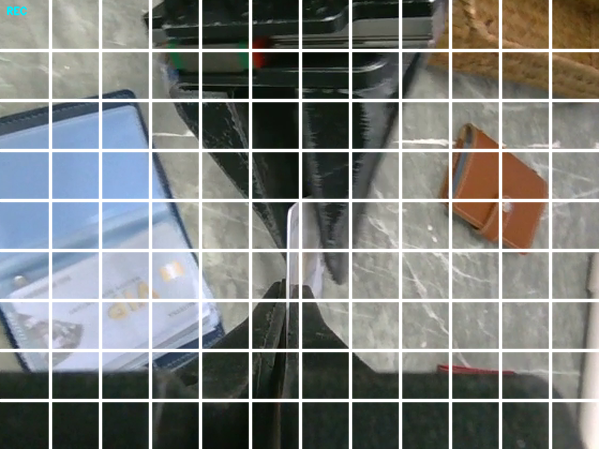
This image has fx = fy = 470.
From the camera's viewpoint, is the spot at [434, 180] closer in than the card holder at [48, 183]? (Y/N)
N
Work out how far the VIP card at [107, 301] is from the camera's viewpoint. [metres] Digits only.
0.245
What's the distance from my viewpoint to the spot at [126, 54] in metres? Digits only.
0.269
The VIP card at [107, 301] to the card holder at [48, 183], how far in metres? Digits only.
0.067
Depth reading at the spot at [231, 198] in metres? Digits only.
0.295
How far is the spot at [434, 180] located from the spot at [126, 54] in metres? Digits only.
0.244
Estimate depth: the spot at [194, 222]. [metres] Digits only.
0.284
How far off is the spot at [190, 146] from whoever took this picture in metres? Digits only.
0.284
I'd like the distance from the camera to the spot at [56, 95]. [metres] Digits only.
0.250
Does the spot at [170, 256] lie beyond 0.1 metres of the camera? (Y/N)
Y
